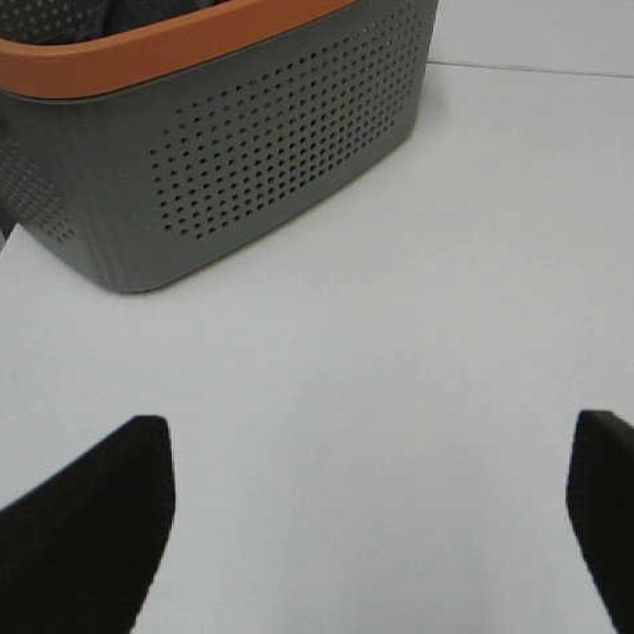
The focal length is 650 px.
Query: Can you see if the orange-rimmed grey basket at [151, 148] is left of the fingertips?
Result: Yes
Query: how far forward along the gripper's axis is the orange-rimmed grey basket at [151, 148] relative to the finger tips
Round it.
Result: Around 28 cm
